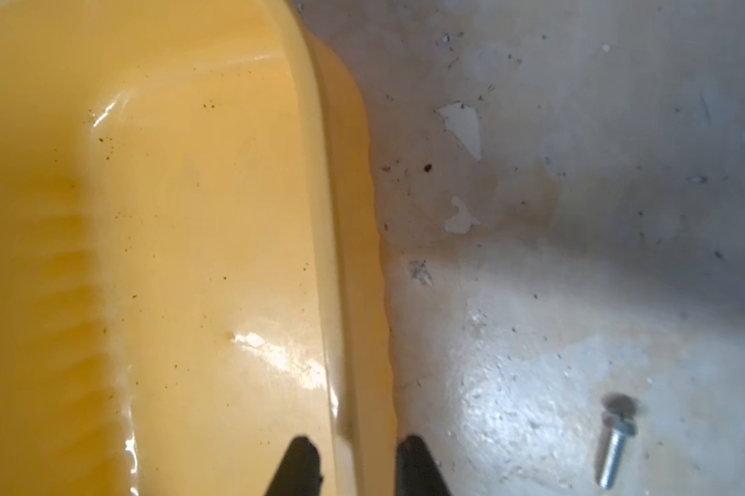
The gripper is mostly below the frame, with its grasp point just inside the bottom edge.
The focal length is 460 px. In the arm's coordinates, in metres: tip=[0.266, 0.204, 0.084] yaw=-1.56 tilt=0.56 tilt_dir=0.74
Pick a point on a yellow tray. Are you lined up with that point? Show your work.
Yellow tray: at (141, 182)
Spot straight below the gripper: (341, 454)
Gap right in the picture ≈ -0.120 m
Gap up in the picture ≈ 0.053 m
Picture right, in the arm's axes = (cos(yaw), sin(yaw)) = (cos(-1.56), sin(-1.56)) = (0.011, -1.000)
Picture up, in the arm's axes = (-sin(yaw), cos(yaw)) = (1.000, 0.011)
Move = gap right · picture right + gap up · picture up = -0.120 · (0.011, -1.000) + 0.053 · (1.000, 0.011) = (0.052, 0.121) m
New position = tip + move = (0.266, 0.204) + (0.052, 0.121) = (0.318, 0.325) m
Length of the move = √(0.052² + 0.121²) = 0.132 m
Lined up (within 0.02 m)? 0.132 ≥ 0.02, so no
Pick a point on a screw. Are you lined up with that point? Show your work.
Screw: at (618, 433)
Spot straight below the gripper: (341, 454)
Gap right in the picture ≈ 0.063 m
Gap up in the picture ≈ -0.018 m, ignoring height (the point only appears above the landing spot because of the viewpoint)
Picture right, in the arm's axes = (cos(yaw), sin(yaw)) = (cos(-1.56), sin(-1.56)) = (0.011, -1.000)
Picture up, in the arm's axes = (-sin(yaw), cos(yaw)) = (1.000, 0.011)
Move = gap right · picture right + gap up · picture up = 0.063 · (0.011, -1.000) + (-0.018) · (1.000, 0.011) = (-0.017, -0.063) m
New position = tip + move = (0.266, 0.204) + (-0.017, -0.063) = (0.249, 0.141) m
Length of the move = √((-0.017)² + (-0.063)²) = 0.065 m
Lined up (within 0.02 m)? 0.065 ≥ 0.02, so no
